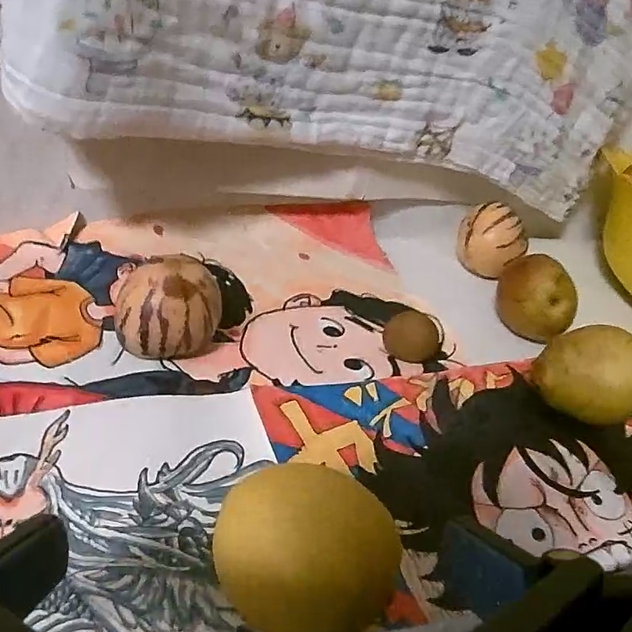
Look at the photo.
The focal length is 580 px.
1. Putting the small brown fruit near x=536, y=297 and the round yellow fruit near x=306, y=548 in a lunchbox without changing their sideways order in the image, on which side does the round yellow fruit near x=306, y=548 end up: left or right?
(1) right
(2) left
2
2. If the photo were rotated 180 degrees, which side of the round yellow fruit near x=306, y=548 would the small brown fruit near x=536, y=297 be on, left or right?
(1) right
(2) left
2
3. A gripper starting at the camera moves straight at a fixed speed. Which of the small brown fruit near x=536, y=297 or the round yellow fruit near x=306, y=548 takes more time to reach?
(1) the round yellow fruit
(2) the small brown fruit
2
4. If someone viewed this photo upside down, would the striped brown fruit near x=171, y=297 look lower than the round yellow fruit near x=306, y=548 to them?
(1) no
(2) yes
2
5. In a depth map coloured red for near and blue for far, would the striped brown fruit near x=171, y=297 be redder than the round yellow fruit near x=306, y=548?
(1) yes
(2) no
2
